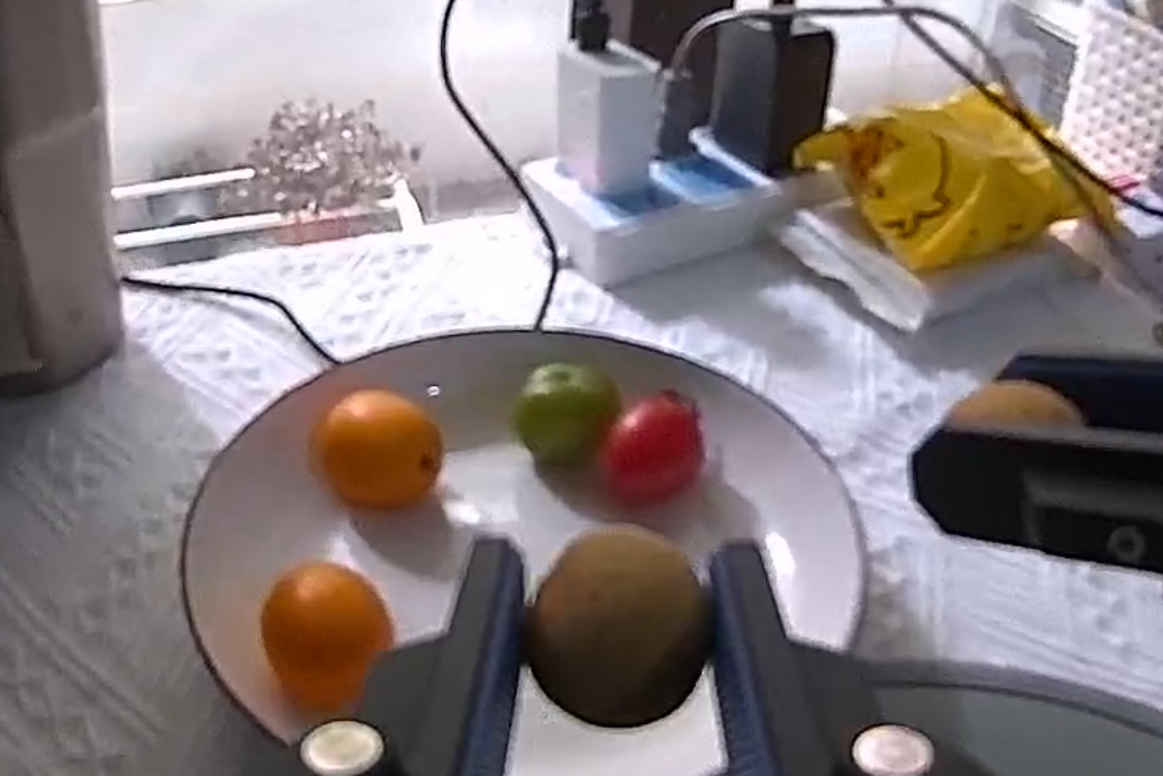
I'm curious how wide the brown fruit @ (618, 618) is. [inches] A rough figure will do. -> Best guess: 1 in.
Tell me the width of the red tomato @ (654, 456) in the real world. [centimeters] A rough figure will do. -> 3 cm wide.
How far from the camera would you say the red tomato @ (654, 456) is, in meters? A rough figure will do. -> The depth is 0.27 m.
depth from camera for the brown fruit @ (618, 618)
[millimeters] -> About 109 mm.
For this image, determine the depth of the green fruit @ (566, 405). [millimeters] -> Maybe 281 mm.
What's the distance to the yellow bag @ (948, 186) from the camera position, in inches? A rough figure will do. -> It's roughly 14 in from the lens.
